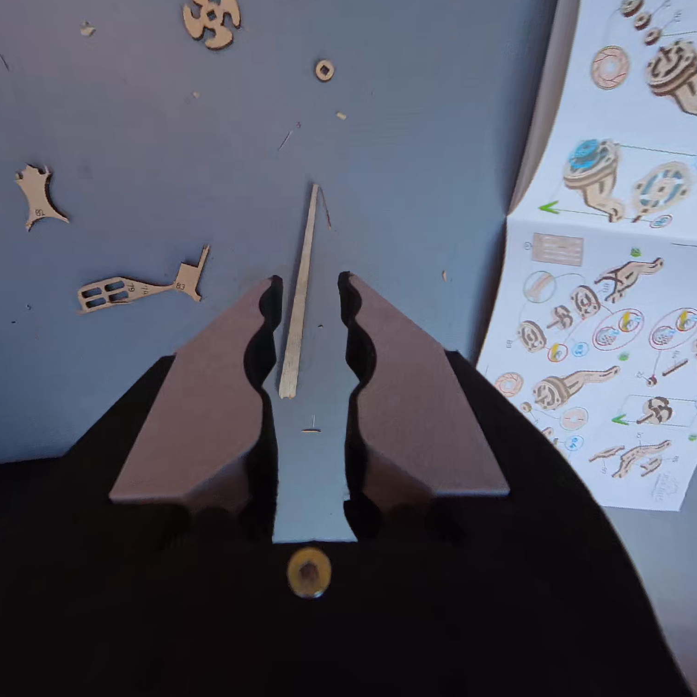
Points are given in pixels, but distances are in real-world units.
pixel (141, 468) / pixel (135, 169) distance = 0.14 m
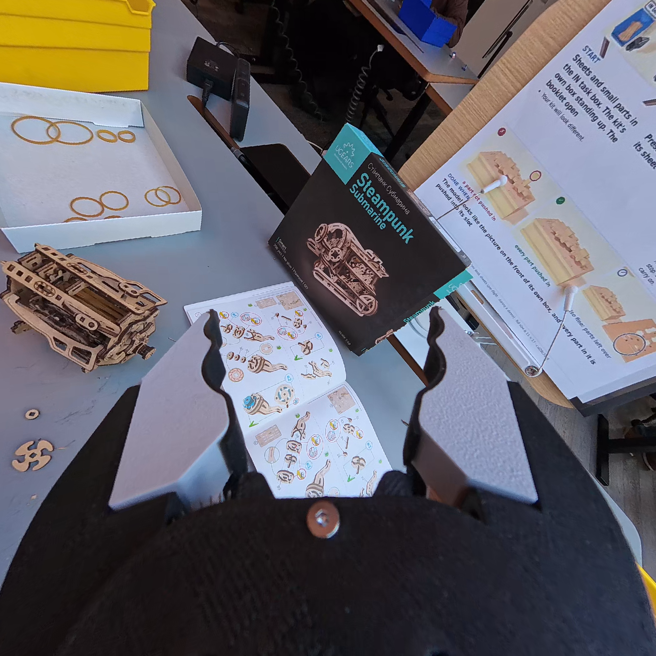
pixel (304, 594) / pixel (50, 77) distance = 0.54 m
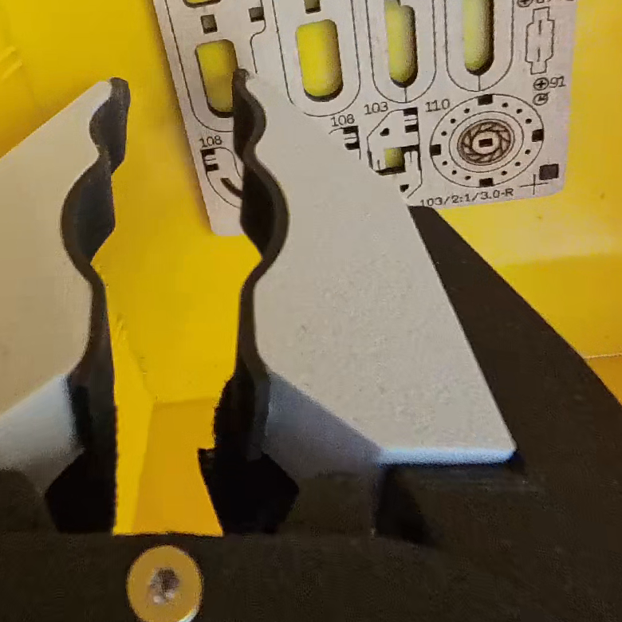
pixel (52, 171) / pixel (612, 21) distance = 0.12 m
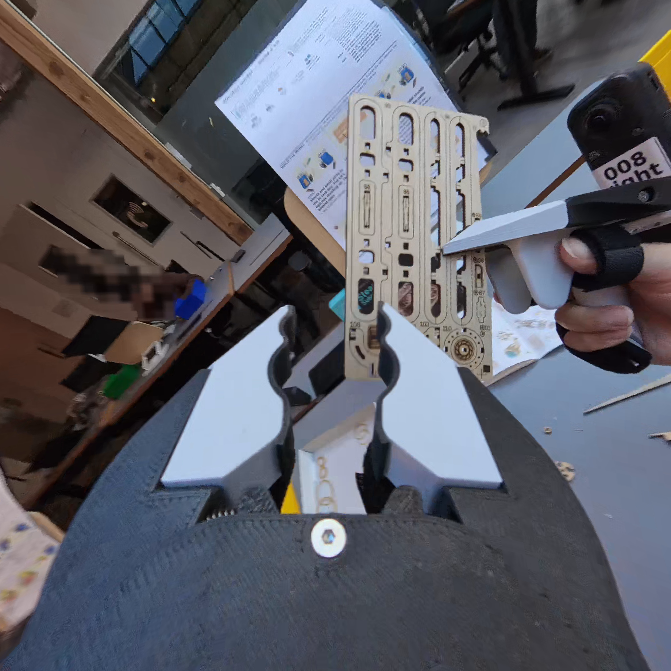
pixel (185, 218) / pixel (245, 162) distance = 1.23 m
